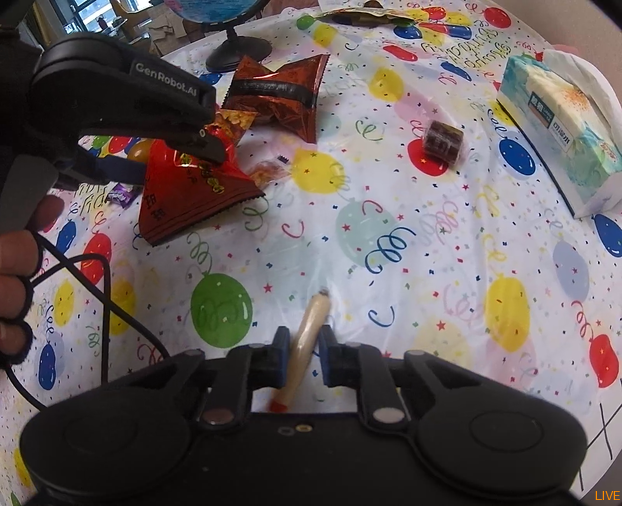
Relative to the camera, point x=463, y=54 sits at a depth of 277 millimeters.
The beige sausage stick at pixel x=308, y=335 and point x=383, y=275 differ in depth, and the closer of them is the beige sausage stick at pixel x=308, y=335.
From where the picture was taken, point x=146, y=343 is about 183 millimeters away.
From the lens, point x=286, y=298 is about 184 millimeters away.
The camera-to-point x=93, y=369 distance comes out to 179 millimeters.
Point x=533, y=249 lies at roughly 170 millimeters from the camera.
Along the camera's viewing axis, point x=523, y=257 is 169 millimeters out.
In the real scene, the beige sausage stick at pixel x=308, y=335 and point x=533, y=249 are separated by 180 millimeters, point to point.
